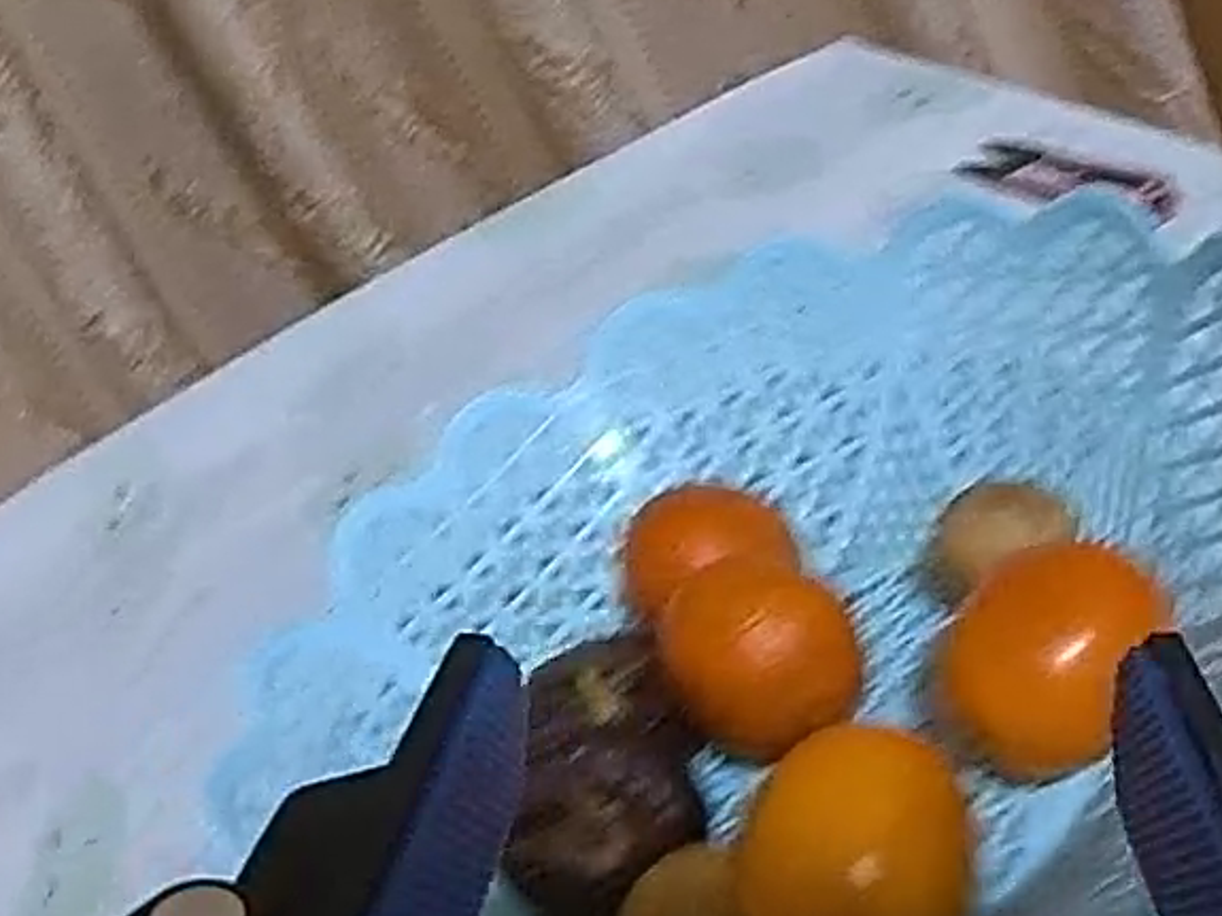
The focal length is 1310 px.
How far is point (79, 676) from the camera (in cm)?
38.9
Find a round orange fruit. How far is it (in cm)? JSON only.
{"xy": [861, 827], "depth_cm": 17.8}
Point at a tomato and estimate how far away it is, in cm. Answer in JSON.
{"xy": [755, 647], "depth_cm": 21.9}
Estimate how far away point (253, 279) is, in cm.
77.6
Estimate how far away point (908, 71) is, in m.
0.535
